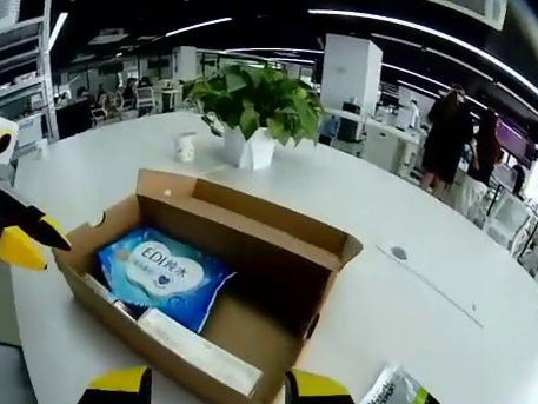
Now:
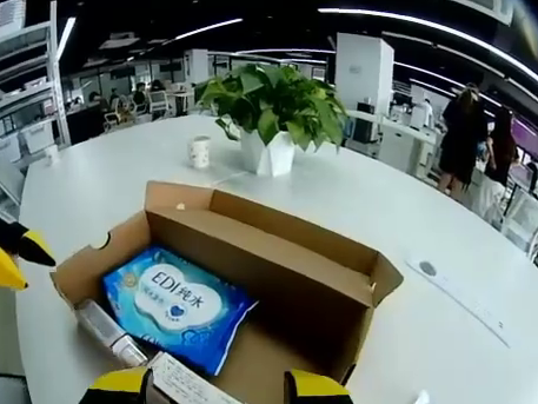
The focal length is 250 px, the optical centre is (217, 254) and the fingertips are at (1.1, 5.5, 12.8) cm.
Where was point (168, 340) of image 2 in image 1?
[156, 304]
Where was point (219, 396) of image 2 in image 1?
[201, 341]
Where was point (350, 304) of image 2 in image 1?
[316, 270]
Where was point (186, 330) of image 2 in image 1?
[172, 296]
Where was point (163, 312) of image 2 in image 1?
[151, 281]
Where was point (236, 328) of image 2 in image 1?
[216, 293]
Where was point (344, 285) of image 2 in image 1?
[312, 255]
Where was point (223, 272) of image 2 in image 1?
[205, 247]
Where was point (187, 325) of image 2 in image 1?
[173, 292]
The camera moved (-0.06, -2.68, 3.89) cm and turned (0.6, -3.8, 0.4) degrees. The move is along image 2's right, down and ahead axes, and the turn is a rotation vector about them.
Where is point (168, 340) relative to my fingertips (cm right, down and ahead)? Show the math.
Match in image 1: (156, 304)
Lens distortion: too large to triangulate
Estimated depth: about 24.1 cm
Right of the camera: about -4.9 cm
Down from the camera: about 8.8 cm
From the fingertips = (right, down, depth) - fingertips = (-4.9, 8.8, 24.1) - (1.1, 5.5, 12.8) = (-6.0, 3.3, 11.3) cm
Is that point where the fingertips would close? no
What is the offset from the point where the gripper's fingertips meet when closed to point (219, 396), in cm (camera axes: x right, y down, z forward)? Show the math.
Match in image 1: (201, 341)
Lens distortion: too large to triangulate
Estimated depth: about 16.0 cm
Right of the camera: about 0.2 cm
Down from the camera: about 10.3 cm
From the fingertips = (right, down, depth) - fingertips = (0.2, 10.3, 16.0) - (1.1, 5.5, 12.8) = (-0.9, 4.8, 3.2) cm
Is that point where the fingertips would close? no
